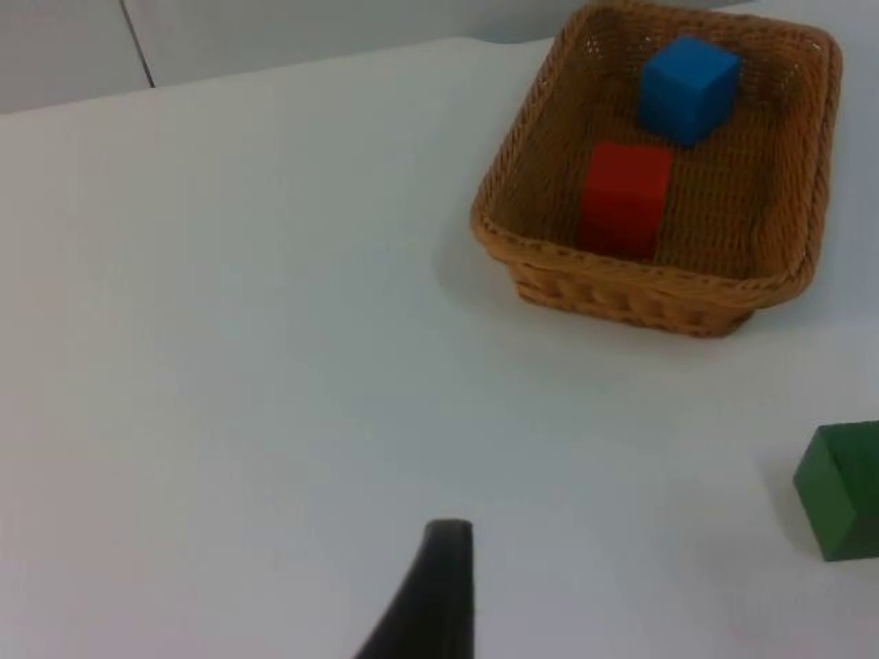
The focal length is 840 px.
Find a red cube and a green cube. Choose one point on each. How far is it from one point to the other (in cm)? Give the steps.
Red cube: pixel (626, 179), depth: about 51.7 cm
Green cube: pixel (838, 472), depth: about 39.6 cm
Difference across the image: about 17.6 cm
Depth difference = 51.7 - 39.6 = 12.1 cm
Total distance = sqrt(difference across the image^2 + depth difference^2) = sqrt(17.6^2 + 12.1^2) = 21.4 cm
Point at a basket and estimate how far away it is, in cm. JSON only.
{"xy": [746, 205], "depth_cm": 57.5}
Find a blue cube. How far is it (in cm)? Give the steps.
Position in the image: (691, 78)
Edges: (641, 74), (731, 107)
Apparent size = sqrt((731 - 641)^2 + (107 - 74)^2) = 96 px
True size: about 7.3 cm
Distance from the camera = focal length * true size / apparent size = 840 * 7.3 / 96 = 63.9 cm
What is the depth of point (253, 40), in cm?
70.8
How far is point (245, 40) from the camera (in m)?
0.706
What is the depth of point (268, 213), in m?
0.610
